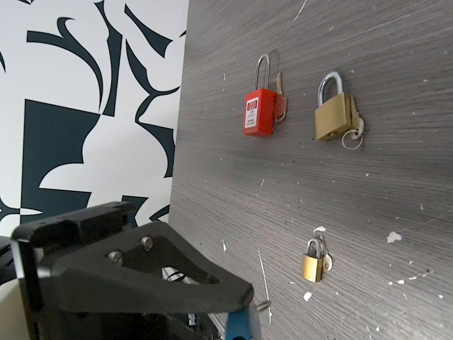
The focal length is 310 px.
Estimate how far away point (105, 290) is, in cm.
12.9
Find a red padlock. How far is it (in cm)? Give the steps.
Position in the image: (265, 102)
Opposite edges: (263, 136), (268, 54)
Apparent size = sqrt((268 - 263)^2 + (136 - 54)^2) = 82 px
Actual size: about 9.9 cm
Depth = focal length * actual size / apparent size = 310 * 9.9 / 82 = 37.4 cm
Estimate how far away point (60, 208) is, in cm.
68.8
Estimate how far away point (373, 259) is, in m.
0.231
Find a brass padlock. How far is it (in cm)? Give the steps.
Position in the image: (333, 115)
Opposite edges: (334, 71), (334, 136)
Apparent size = 136 - 71 = 65 px
Actual size: about 5.5 cm
Depth = focal length * actual size / apparent size = 310 * 5.5 / 65 = 26.2 cm
